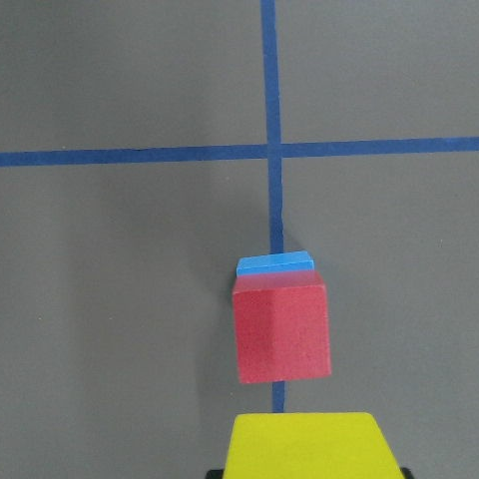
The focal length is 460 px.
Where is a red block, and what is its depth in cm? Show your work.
Pixel: (280, 330)
Endpoints: (235, 330), (328, 322)
Apparent span = sqrt((328 - 235)^2 + (330 - 322)^2) = 93 px
True span: about 5.0 cm
Depth = focal length * true span / apparent span = 460 * 5.0 / 93 = 24.7 cm
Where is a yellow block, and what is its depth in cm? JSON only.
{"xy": [305, 445], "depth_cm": 14.3}
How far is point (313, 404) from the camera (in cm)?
34.8
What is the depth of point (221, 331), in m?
0.340
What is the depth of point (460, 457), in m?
0.355
